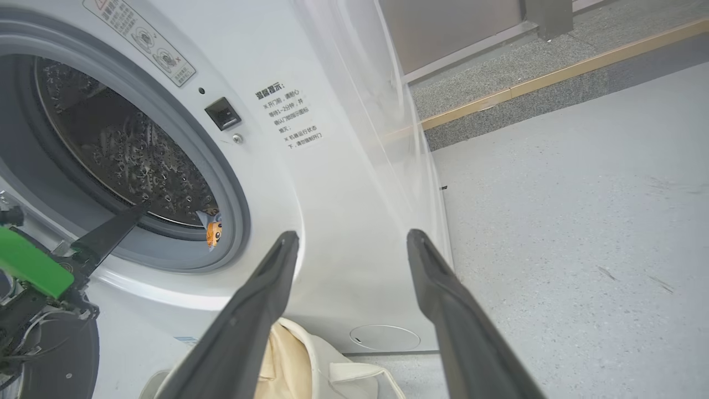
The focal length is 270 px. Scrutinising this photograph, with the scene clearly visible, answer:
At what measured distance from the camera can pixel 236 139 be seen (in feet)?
0.765

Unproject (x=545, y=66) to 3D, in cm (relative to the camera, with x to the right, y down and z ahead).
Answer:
(53.8, -36.6, 74.1)

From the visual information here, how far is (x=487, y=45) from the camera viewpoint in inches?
35.71

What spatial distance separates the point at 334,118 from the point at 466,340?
0.160 m

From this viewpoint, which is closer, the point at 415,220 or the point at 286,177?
the point at 286,177

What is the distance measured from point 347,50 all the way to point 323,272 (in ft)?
0.749

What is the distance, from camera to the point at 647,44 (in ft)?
2.046

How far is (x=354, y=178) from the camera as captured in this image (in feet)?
0.723

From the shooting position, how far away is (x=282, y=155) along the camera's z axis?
0.707ft

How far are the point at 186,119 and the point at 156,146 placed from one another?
47.8 centimetres

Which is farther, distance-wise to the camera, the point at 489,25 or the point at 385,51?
the point at 489,25

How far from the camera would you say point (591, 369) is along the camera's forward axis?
352 mm

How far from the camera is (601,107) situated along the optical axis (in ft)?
2.305

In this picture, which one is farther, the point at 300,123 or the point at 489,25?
the point at 489,25

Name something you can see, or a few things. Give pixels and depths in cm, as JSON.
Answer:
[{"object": "raised kerb", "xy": [554, 77], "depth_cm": 71.3}, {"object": "washing machine", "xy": [343, 165], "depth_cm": 21.4}]

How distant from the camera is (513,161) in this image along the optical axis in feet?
2.265

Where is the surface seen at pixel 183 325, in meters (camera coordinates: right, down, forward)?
(-0.317, 0.238, 0.504)

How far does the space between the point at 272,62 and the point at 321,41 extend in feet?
0.115
